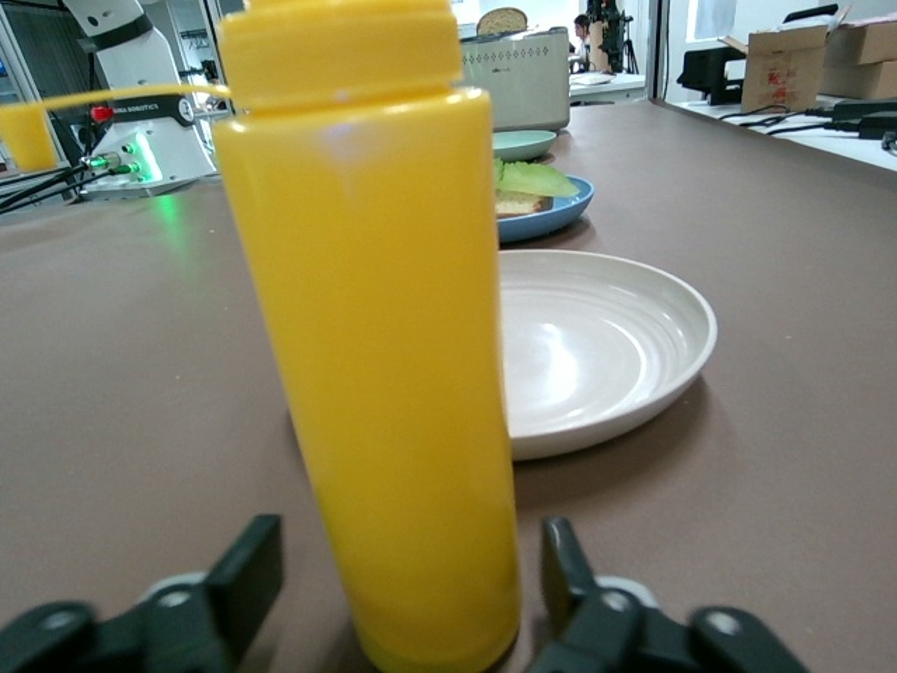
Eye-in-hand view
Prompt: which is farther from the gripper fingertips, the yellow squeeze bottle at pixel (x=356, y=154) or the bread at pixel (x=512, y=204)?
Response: bread

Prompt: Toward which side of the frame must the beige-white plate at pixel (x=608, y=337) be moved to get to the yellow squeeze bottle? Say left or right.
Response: left

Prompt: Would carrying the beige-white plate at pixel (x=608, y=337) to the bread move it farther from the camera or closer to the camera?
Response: farther

